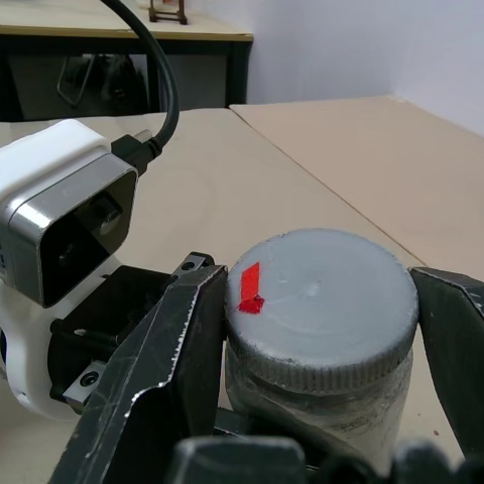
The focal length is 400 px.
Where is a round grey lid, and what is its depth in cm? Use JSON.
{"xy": [323, 303], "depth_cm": 9.1}
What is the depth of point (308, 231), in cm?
11.0
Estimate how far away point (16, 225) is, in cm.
10.1
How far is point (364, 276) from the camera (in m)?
0.098
